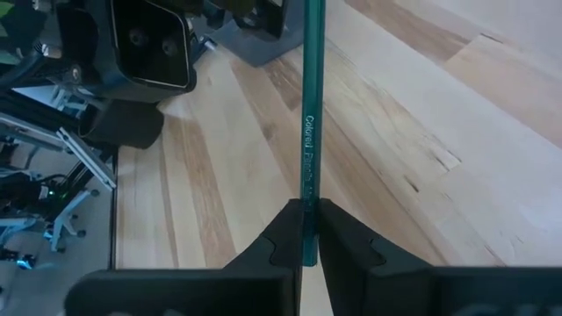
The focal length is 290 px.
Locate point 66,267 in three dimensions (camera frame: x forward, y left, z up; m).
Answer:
(2.520, 1.931, -0.969)

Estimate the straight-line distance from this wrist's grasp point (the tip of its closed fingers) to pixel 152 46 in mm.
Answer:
116

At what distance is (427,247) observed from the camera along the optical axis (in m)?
0.199

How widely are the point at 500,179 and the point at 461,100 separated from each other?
0.069 meters

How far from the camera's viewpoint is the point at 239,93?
0.414m

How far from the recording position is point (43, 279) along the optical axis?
2701mm

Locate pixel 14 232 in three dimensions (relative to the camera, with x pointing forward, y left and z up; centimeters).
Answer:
(302.8, 287.3, -78.5)

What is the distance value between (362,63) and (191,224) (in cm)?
28.1

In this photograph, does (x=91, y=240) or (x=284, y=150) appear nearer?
(x=284, y=150)

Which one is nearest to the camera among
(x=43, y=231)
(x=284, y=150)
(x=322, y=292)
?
(x=322, y=292)

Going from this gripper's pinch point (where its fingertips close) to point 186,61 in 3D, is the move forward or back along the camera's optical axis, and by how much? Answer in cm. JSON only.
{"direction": "forward", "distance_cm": 5.6}

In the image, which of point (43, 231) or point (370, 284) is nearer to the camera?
point (370, 284)

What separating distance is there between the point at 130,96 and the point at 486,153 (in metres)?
0.233

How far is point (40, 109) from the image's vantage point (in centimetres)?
50.3

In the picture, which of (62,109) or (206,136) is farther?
(62,109)

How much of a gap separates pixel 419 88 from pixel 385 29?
0.090m

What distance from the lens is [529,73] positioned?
0.202m

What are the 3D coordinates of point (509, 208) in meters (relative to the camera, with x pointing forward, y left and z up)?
(0.180, -0.146, -0.031)

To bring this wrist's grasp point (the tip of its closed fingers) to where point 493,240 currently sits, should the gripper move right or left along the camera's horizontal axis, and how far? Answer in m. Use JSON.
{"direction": "right", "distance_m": 0.124}

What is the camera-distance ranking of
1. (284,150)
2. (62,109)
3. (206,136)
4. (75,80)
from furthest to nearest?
(62,109) > (206,136) > (284,150) > (75,80)

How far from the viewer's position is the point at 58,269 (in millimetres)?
2613

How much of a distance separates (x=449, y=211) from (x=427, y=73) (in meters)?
0.124

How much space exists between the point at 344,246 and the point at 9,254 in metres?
4.123

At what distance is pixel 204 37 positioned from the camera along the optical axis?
0.508 m

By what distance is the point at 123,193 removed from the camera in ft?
1.702

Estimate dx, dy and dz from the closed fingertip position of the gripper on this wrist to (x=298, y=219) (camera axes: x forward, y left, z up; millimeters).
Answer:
(-22, 6, 0)

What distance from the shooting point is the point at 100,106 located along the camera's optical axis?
18.68 inches
